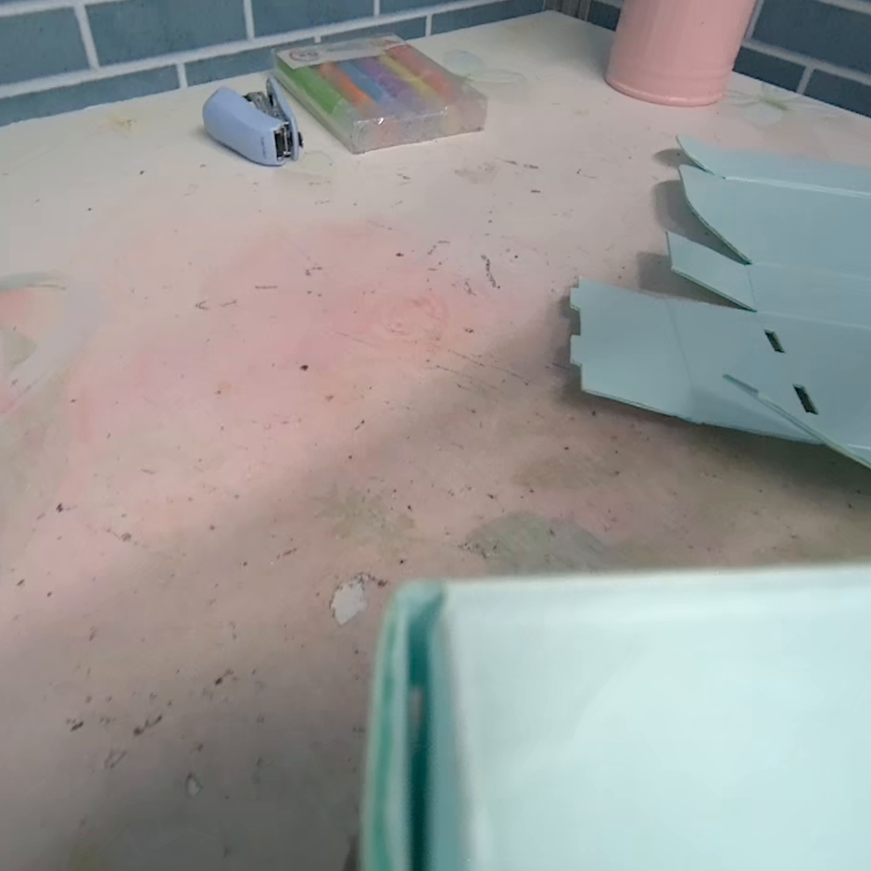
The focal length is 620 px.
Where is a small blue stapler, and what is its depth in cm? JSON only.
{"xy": [249, 120], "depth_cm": 36.6}
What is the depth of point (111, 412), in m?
0.237
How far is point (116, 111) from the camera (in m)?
0.424
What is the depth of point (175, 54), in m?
0.475
